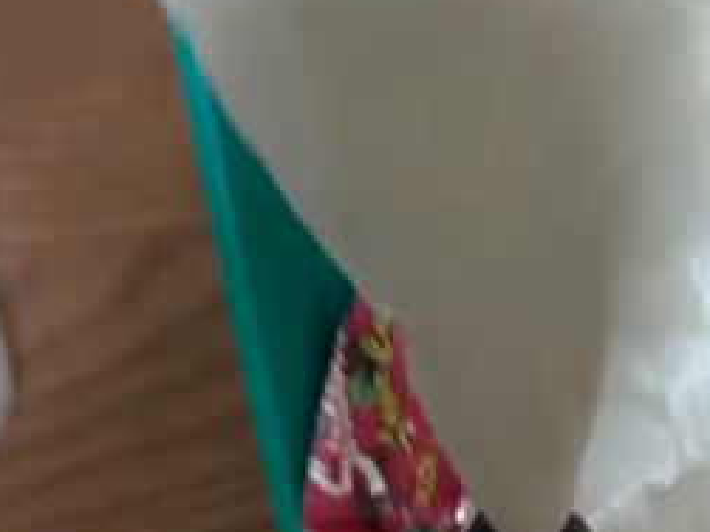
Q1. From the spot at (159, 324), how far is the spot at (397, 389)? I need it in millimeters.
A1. about 58 millimeters

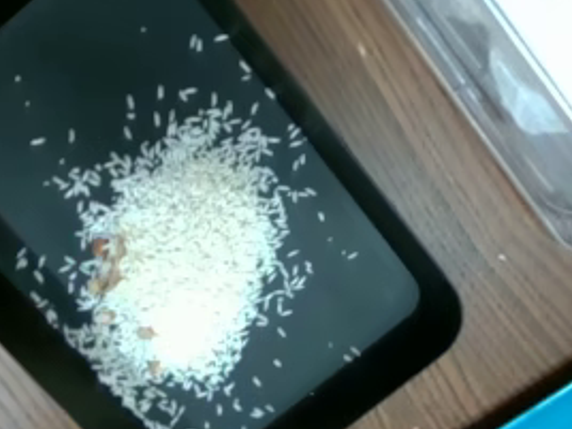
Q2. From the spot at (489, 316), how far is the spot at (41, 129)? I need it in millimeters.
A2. about 261 millimeters

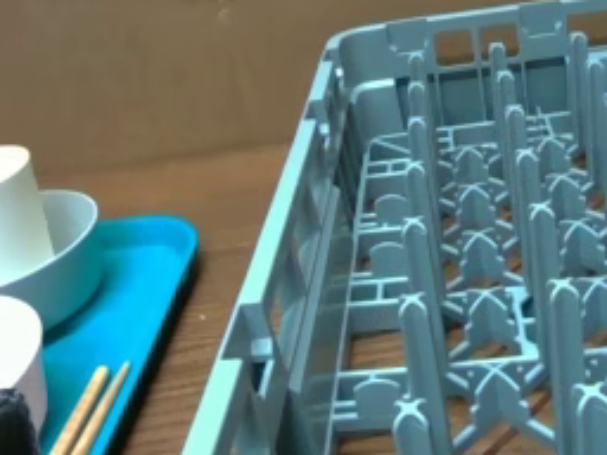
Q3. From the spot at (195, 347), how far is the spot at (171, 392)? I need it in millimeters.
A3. about 33 millimeters

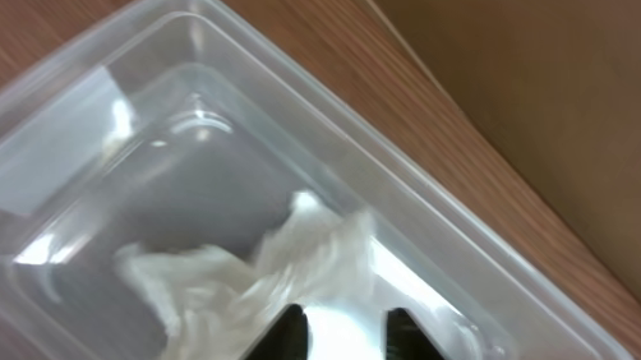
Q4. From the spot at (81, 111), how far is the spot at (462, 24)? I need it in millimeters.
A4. about 249 millimeters

